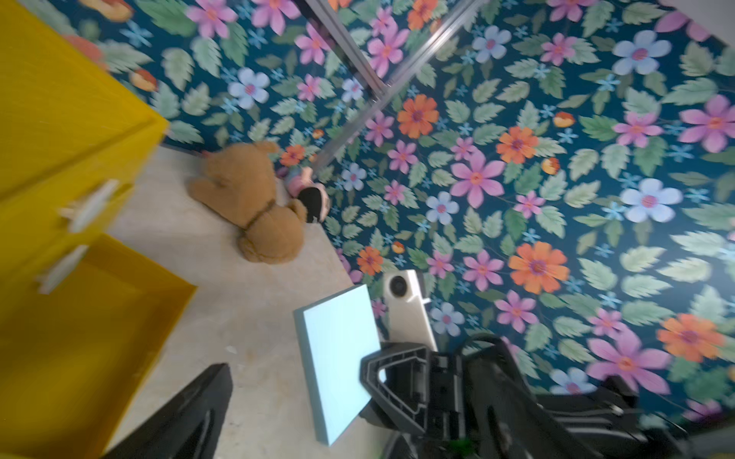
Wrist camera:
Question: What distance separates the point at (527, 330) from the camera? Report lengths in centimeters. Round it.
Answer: Depth: 67 centimeters.

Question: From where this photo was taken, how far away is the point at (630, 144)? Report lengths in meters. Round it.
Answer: Roughly 0.57 meters.

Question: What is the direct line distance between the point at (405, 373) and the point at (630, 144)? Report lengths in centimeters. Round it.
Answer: They're about 73 centimeters apart.

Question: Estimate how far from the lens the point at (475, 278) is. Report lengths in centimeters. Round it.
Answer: The camera is 72 centimeters from the point at (475, 278).

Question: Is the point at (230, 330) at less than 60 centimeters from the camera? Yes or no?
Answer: Yes.

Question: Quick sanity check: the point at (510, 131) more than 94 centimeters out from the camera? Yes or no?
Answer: No.

